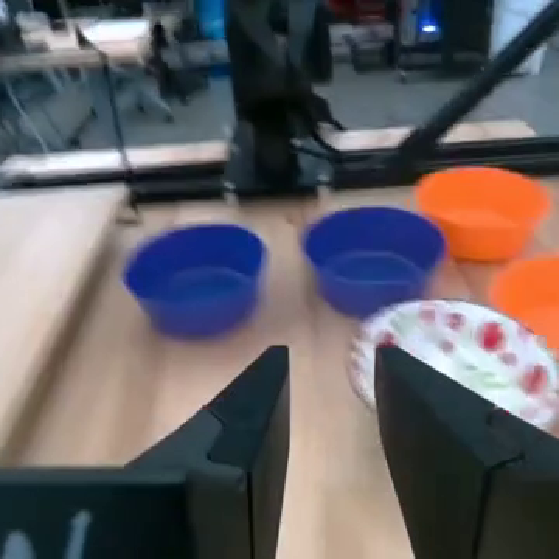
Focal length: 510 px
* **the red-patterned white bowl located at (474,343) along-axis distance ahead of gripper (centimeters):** 20.9
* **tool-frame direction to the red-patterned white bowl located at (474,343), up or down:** down
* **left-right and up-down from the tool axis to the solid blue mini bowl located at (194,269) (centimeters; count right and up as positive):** -10.0, -9.1
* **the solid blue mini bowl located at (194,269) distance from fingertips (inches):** 14.8
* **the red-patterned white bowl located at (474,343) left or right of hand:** right
